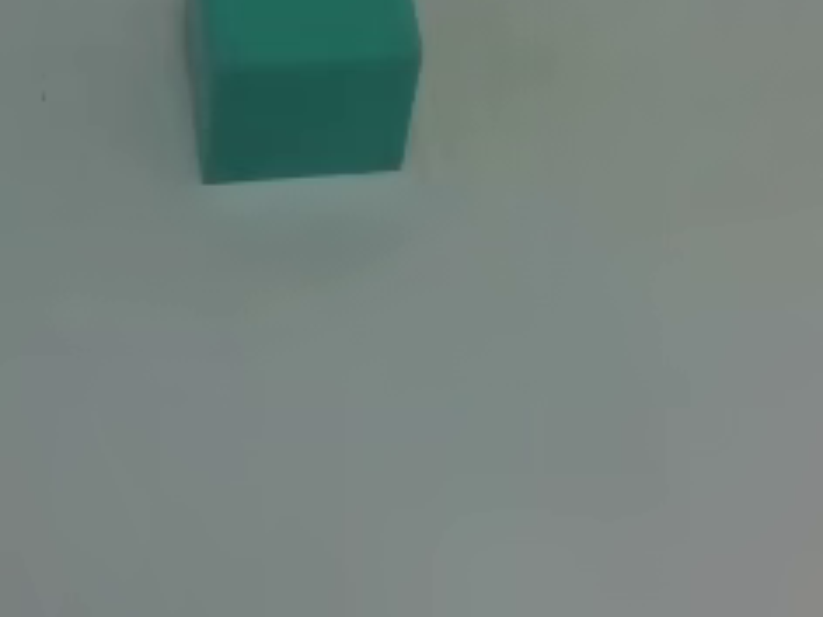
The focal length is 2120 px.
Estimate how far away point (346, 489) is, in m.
0.382
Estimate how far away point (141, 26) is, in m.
0.442
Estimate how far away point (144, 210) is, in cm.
41.6
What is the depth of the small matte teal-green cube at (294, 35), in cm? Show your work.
Actual size ≈ 4.2 cm
Opposite edges: (191, 43), (417, 27)
Apparent size = √((417 − 191)² + (43 − 27)²) = 227 px
Distance from the camera = focal length × actual size ÷ apparent size = 2120 × 4.2 ÷ 227 = 39.2 cm
